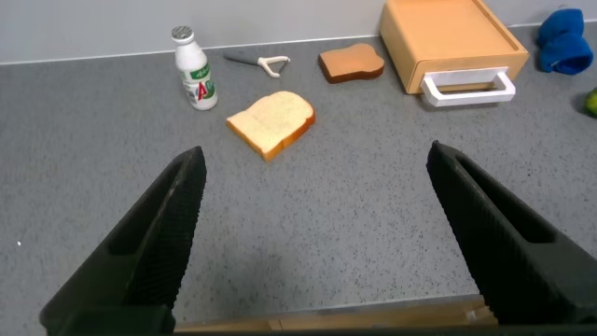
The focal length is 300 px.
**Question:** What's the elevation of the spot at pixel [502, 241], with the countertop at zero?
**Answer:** 12.3 inches

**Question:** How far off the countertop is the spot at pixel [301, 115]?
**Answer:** 0.8 inches

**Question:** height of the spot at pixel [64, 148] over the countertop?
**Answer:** 0.0 inches

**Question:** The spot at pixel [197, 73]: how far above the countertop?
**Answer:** 3.2 inches

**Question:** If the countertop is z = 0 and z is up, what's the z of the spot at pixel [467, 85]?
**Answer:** 0.8 inches

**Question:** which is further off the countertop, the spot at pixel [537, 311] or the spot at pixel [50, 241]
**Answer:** the spot at pixel [537, 311]

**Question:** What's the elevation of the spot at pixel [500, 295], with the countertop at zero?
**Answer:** 11.9 inches

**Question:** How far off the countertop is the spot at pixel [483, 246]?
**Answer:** 12.0 inches

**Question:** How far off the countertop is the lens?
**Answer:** 15.4 inches

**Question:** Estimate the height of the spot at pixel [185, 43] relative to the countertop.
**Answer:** 5.2 inches

